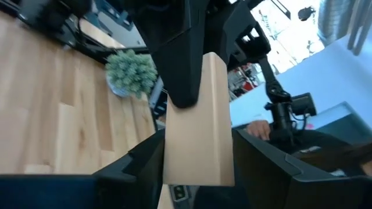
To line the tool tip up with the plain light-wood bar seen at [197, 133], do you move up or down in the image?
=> Up
